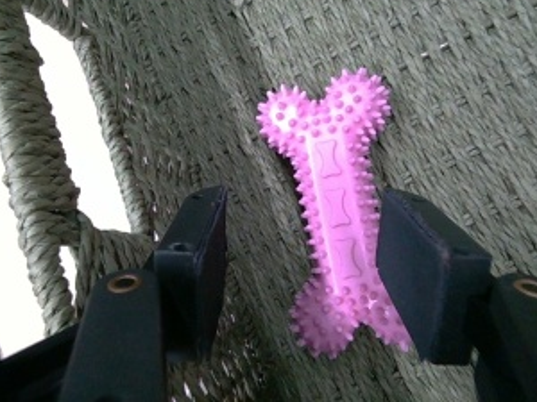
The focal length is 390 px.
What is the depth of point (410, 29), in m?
0.185
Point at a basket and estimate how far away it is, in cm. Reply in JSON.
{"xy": [505, 54], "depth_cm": 17.3}
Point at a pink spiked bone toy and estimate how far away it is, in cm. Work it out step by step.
Location: (321, 131)
Edges: (322, 101), (346, 346)
Apparent size = sqrt((346 - 322)^2 + (346 - 101)^2) = 246 px
Actual size: about 10.0 cm
Distance = focal length * actual size / apparent size = 390 * 10.0 / 246 = 15.9 cm
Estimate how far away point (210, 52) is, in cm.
20.9
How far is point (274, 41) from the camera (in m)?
0.201
